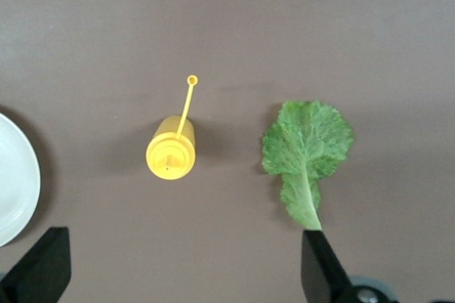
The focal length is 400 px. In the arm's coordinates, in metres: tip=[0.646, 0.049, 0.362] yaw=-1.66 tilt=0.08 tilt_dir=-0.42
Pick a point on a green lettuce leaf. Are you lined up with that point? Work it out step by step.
Green lettuce leaf: at (309, 139)
Where the gripper would land: (198, 128)
Offset right in the image ≈ 0.144 m
Offset up in the image ≈ -0.016 m
Image right, in the arm's axes = (cos(yaw), sin(yaw)) = (cos(-1.66), sin(-1.66)) = (-0.089, -0.996)
Image up, in the arm's axes = (-sin(yaw), cos(yaw)) = (0.996, -0.089)
Move = offset right * image right + offset up * image up = 0.144 * (-0.089, -0.996) + (-0.016) * (0.996, -0.089) = (-0.029, -0.142) m
Goal = tip + move = (0.646, 0.049) + (-0.029, -0.142) = (0.617, -0.093) m
Distance to move = sqrt((-0.029)^2 + (-0.142)^2) = 0.145 m
Lined up (within 0.02 m)? 0.145 >= 0.02, so no
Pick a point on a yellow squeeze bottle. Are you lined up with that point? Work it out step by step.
Yellow squeeze bottle: at (170, 149)
Where the gripper would land: (198, 128)
Offset right in the image ≈ -0.025 m
Offset up in the image ≈ -0.001 m
Image right, in the arm's axes = (cos(yaw), sin(yaw)) = (cos(-1.66), sin(-1.66)) = (-0.089, -0.996)
Image up, in the arm's axes = (-sin(yaw), cos(yaw)) = (0.996, -0.089)
Move = offset right * image right + offset up * image up = -0.025 * (-0.089, -0.996) + (-0.001) * (0.996, -0.089) = (0.001, 0.025) m
Goal = tip + move = (0.646, 0.049) + (0.001, 0.025) = (0.647, 0.074) m
Distance to move = sqrt(0.001^2 + 0.025^2) = 0.025 m
Lined up (within 0.02 m)? 0.025 >= 0.02, so no
